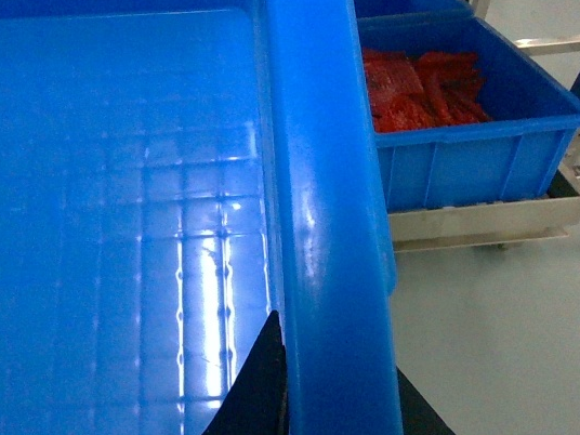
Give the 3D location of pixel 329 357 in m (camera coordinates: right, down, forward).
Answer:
(0.006, 0.022, 0.068)

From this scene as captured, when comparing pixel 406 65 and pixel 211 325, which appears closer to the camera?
pixel 211 325

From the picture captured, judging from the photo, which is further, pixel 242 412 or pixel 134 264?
pixel 134 264

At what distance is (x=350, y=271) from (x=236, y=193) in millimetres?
173

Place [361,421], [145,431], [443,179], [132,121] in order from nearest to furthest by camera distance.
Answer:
[361,421] → [145,431] → [132,121] → [443,179]

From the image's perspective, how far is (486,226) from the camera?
2.669 ft

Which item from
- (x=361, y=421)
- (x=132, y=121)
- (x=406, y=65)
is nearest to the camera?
(x=361, y=421)

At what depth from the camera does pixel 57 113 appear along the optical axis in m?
0.253

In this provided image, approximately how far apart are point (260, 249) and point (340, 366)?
0.528 feet

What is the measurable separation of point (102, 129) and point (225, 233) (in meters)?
0.098

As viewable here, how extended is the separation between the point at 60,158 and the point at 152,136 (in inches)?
2.08

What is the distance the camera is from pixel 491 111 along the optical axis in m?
0.938

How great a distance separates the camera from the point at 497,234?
2.743 feet

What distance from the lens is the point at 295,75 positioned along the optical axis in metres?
0.080

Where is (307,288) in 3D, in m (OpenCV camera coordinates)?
(0.003, 0.011, 0.070)

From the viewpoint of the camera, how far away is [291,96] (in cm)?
7.9

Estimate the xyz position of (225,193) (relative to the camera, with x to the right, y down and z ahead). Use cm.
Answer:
(-3.5, -1.3, 23.8)

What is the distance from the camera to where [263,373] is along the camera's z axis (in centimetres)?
6.9

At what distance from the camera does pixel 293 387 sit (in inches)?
2.66

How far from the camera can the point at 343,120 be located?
3.05 inches

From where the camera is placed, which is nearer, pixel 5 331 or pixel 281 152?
pixel 281 152

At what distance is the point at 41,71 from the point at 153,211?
11.7 cm
